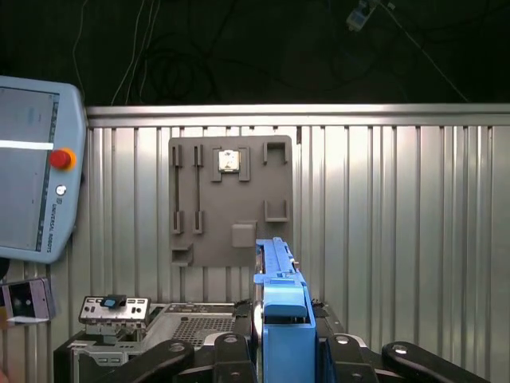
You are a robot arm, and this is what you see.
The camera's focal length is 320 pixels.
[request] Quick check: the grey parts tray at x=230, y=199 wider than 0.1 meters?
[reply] yep
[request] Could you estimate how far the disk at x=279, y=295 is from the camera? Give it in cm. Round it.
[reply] Somewhere near 13 centimeters.
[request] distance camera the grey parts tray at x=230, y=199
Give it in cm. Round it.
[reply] Estimated at 53 centimeters.
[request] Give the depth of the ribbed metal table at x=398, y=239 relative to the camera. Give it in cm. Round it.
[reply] Its depth is about 53 centimeters.
